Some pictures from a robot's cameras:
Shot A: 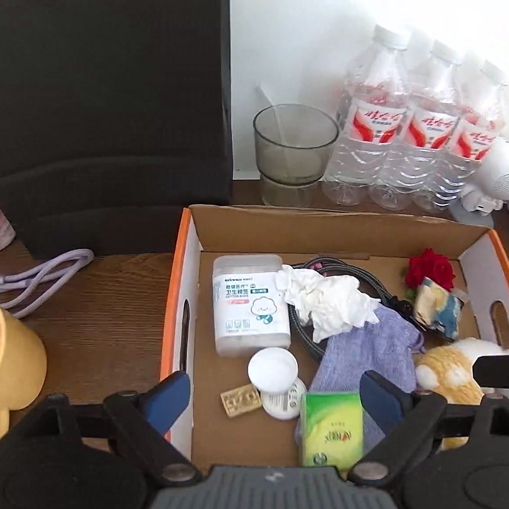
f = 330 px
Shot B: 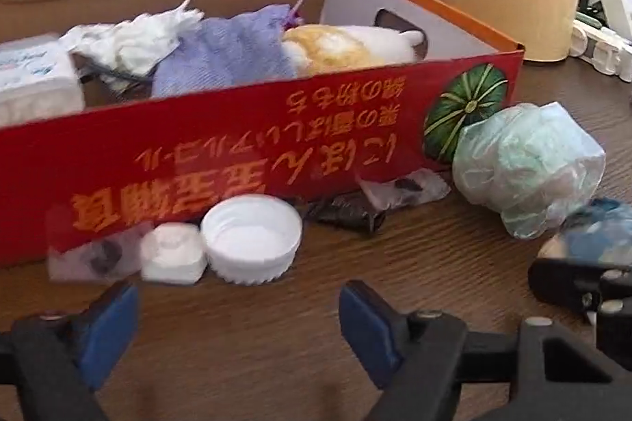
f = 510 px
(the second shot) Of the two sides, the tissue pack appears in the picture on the left.
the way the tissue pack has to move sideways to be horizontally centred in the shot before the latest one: left.
